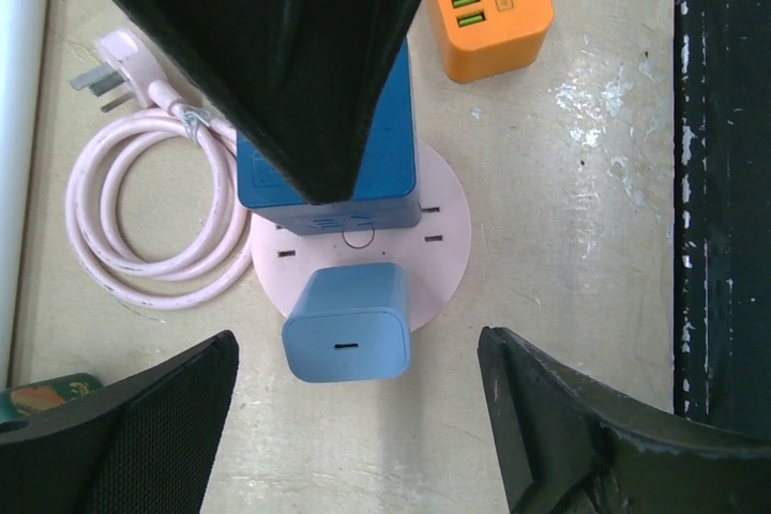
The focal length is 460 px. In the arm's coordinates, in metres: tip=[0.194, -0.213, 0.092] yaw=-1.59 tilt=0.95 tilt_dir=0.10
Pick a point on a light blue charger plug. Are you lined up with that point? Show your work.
Light blue charger plug: pixel (347, 343)
Spot straight below the gripper: (365, 336)
Offset right in the picture: about -0.006 m
Offset up in the picture: about -0.002 m
Picture right, in the arm's axes = (cos(yaw), sin(yaw)) = (cos(-1.59), sin(-1.59)) = (-0.019, -1.000)
Picture up, in the arm's axes = (-sin(yaw), cos(yaw)) = (1.000, -0.019)
Move = offset right * picture right + offset up * picture up = -0.006 * (-0.019, -1.000) + (-0.002) * (1.000, -0.019) = (-0.002, 0.006) m
New position = tip + move = (0.194, -0.213) + (-0.002, 0.006) = (0.192, -0.207) m
Distance to move = sqrt((-0.002)^2 + 0.006^2) = 0.006 m
Lined up (within 0.02 m)? 0.006 < 0.02, so yes
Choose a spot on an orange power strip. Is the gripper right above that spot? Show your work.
Orange power strip: pixel (488, 31)
Spot straight below the gripper: (365, 336)
Offset right in the picture: about 0.044 m
Offset up in the picture: about 0.133 m
Picture right, in the arm's axes = (cos(yaw), sin(yaw)) = (cos(-1.59), sin(-1.59)) = (-0.019, -1.000)
Picture up, in the arm's axes = (-sin(yaw), cos(yaw)) = (1.000, -0.019)
Move = offset right * picture right + offset up * picture up = 0.044 * (-0.019, -1.000) + 0.133 * (1.000, -0.019) = (0.132, -0.047) m
New position = tip + move = (0.194, -0.213) + (0.132, -0.047) = (0.326, -0.260) m
Distance to move = sqrt(0.132^2 + (-0.047)^2) = 0.140 m
Lined up (within 0.02 m)? 0.140 >= 0.02, so no
